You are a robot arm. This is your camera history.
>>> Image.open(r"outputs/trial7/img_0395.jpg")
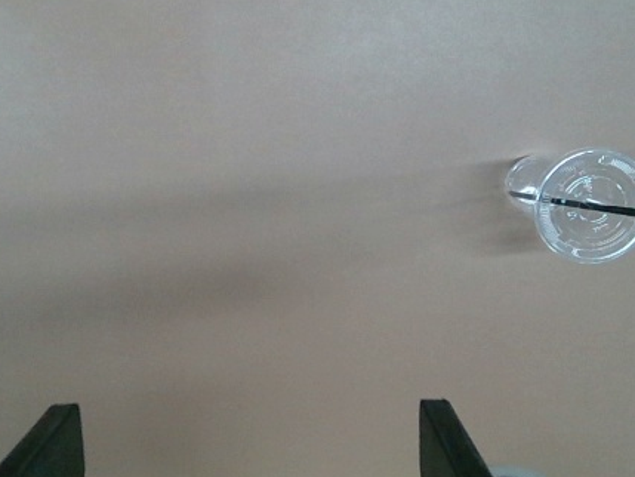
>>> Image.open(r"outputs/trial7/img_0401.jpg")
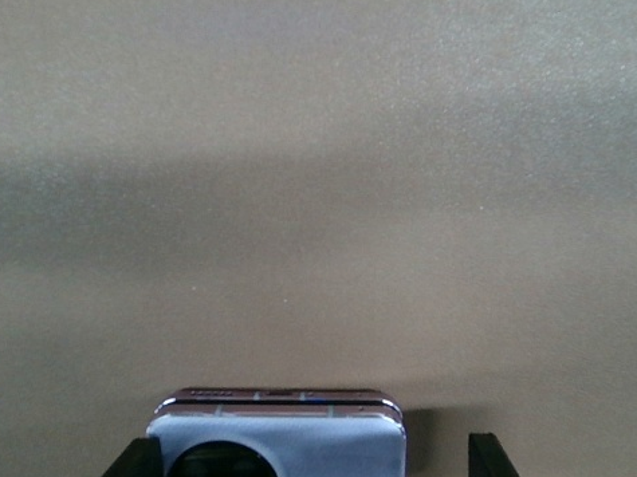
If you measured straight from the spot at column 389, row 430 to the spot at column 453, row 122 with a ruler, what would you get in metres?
The 3D distance between the spot at column 389, row 430 and the spot at column 453, row 122 comes to 0.088 metres.
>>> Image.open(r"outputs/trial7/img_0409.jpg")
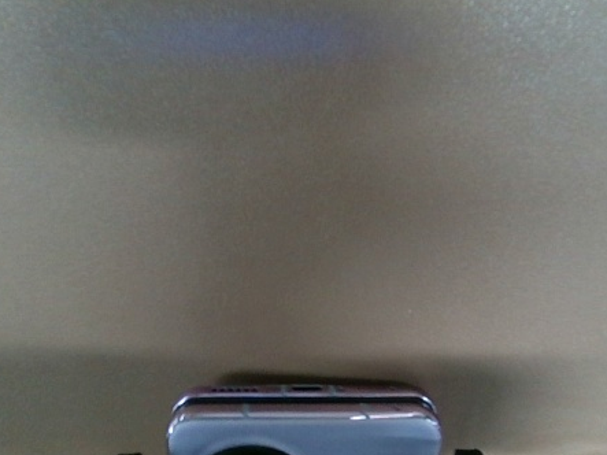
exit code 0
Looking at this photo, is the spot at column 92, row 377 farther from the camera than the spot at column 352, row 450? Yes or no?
yes
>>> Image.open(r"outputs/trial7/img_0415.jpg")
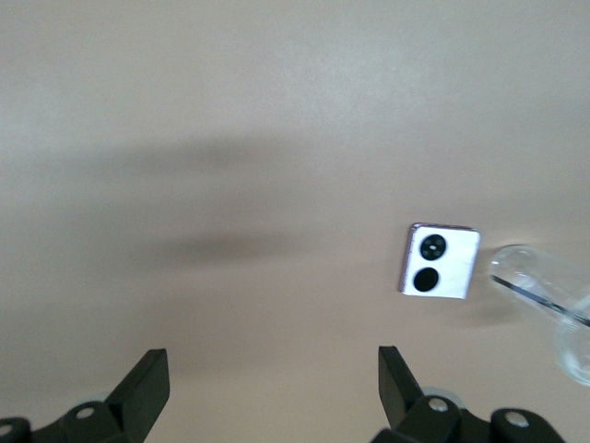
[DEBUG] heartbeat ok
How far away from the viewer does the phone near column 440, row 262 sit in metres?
Seen from the camera, the phone near column 440, row 262 lies at a depth of 0.405 metres.
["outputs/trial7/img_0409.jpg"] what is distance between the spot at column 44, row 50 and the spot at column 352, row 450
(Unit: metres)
From the spot at column 44, row 50 to the spot at column 352, row 450 it is 0.123 metres.
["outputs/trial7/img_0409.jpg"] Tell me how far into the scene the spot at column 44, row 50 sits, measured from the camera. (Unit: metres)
The spot at column 44, row 50 is at a depth of 0.125 metres.
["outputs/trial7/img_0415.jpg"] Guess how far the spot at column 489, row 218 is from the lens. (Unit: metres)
As far as I can tell, the spot at column 489, row 218 is 0.403 metres from the camera.
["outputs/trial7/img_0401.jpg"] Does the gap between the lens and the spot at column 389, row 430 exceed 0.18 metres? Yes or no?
no
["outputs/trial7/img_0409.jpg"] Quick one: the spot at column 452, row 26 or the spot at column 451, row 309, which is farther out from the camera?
Out of the spot at column 451, row 309 and the spot at column 452, row 26, the one further from the camera is the spot at column 451, row 309.
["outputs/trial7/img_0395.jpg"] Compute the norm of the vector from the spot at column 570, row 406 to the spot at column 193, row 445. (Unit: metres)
In the real scene, the spot at column 570, row 406 and the spot at column 193, row 445 are separated by 0.449 metres, point to point.
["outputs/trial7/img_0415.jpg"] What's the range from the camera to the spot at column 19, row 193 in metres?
The estimated depth of the spot at column 19, row 193 from the camera is 0.384 metres.
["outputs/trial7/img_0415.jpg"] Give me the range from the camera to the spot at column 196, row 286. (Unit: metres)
The camera's distance to the spot at column 196, row 286 comes out to 0.419 metres.
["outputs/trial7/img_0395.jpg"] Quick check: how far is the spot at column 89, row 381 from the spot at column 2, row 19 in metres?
Between the spot at column 89, row 381 and the spot at column 2, row 19, the distance is 0.427 metres.
